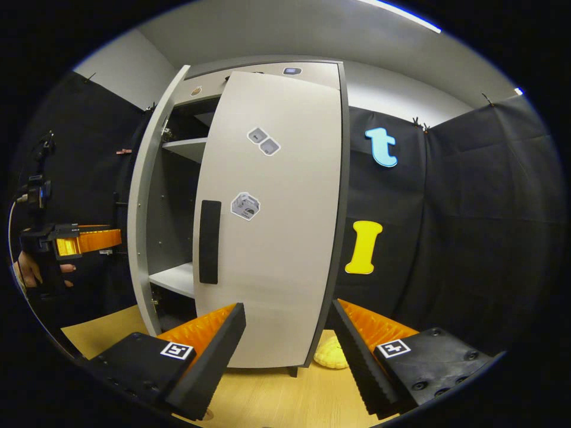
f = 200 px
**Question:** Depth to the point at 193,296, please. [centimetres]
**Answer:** 40.5 cm

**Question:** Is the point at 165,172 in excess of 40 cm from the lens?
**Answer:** yes

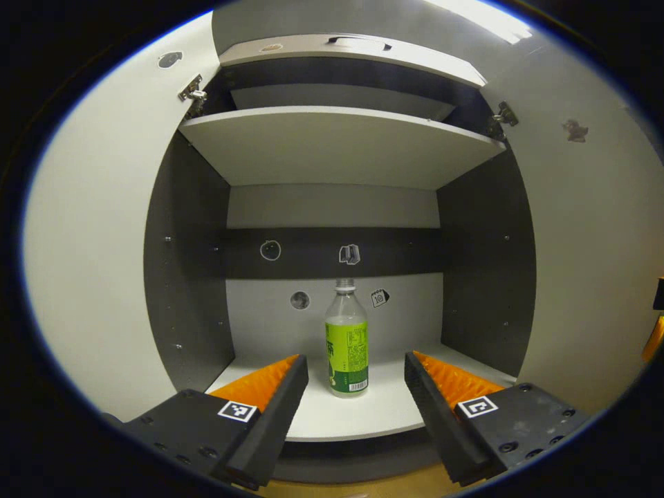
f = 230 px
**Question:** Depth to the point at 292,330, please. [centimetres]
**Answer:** 43.9 cm

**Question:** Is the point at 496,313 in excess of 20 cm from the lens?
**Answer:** yes

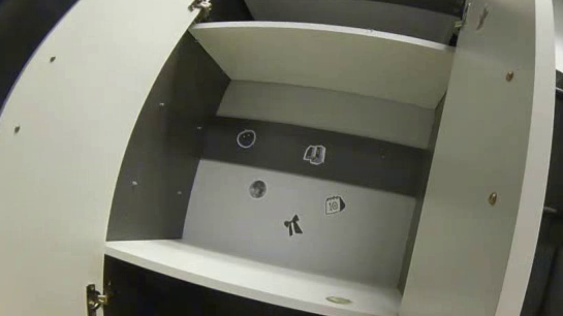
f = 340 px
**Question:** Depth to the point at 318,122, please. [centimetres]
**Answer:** 71.0 cm

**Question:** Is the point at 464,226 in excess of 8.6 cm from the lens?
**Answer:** yes

